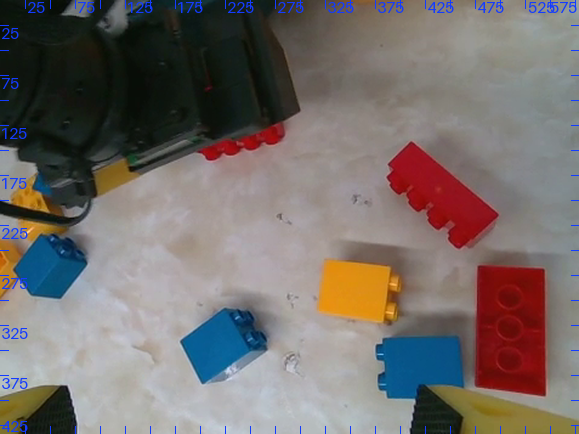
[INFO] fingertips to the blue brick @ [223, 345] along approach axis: 16.5 cm.
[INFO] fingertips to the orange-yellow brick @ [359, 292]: 18.7 cm.
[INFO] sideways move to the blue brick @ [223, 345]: Left 1.1 cm.
